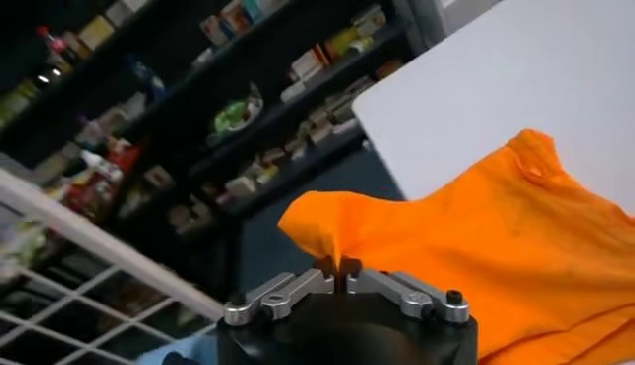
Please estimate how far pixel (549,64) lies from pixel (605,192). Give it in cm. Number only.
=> 20.1
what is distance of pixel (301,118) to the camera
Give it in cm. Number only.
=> 189.8
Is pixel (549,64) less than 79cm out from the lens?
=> yes
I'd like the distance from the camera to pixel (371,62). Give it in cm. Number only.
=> 173.0
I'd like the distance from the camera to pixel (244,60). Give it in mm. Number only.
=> 1663
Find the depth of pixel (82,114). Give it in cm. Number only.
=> 169.8
